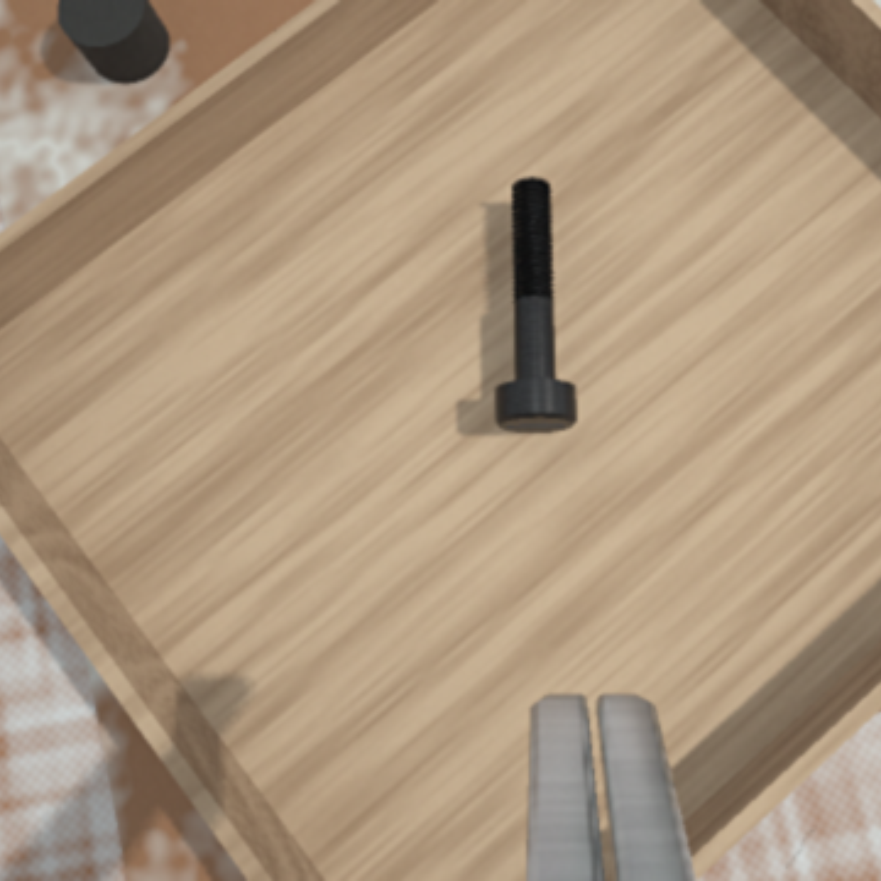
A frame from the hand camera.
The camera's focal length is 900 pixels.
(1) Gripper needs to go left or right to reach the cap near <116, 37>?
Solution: left
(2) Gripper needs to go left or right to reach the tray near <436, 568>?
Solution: left
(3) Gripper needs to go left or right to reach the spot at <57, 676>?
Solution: left
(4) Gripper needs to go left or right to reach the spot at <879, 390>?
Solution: right
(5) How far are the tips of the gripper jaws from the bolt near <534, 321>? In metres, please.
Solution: around 0.116 metres
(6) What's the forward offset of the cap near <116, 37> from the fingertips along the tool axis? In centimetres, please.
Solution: around 17.1 centimetres
